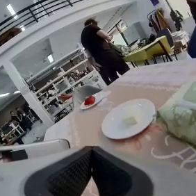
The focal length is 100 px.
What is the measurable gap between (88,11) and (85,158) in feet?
12.660

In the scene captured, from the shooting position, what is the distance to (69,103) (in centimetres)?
317.4

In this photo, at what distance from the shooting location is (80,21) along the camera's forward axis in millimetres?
2808

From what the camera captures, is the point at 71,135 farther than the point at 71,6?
No

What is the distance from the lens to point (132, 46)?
168.3cm

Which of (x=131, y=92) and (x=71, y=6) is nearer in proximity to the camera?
(x=131, y=92)

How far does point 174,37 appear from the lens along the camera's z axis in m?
2.337

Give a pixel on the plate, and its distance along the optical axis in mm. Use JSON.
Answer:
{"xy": [128, 119], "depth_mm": 249}

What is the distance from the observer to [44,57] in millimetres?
3821

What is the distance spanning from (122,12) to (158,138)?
18.326 ft

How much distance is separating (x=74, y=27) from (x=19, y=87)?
8.324 feet

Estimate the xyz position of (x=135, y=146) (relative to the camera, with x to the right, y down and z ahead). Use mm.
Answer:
(73, 95, 189)

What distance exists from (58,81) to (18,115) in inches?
124.00

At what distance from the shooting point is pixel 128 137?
21.6 centimetres

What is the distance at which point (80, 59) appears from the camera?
10.330 ft

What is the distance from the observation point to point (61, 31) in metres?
2.777

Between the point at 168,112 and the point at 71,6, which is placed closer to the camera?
the point at 168,112

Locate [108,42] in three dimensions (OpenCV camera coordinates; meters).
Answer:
(0.190, -0.945, 1.643)
